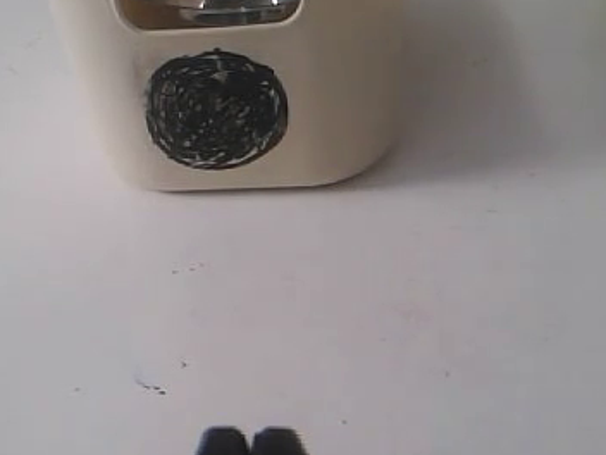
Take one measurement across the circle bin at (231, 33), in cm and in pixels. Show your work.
Actual size ≈ 15.3 cm
Edge pixels: (64, 39), (400, 39)
Size in the image = 400 - 64 = 336 px
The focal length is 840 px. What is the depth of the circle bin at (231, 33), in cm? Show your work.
Distance from the camera = focal length × actual size / size in the image = 840 × 15.3 / 336 = 38.2 cm
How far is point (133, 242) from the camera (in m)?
0.41
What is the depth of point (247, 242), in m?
0.40
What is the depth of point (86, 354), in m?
0.35
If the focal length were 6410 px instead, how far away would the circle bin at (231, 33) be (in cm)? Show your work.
Distance from the camera = focal length × actual size / size in the image = 6410 × 15.3 / 336 = 291.9 cm
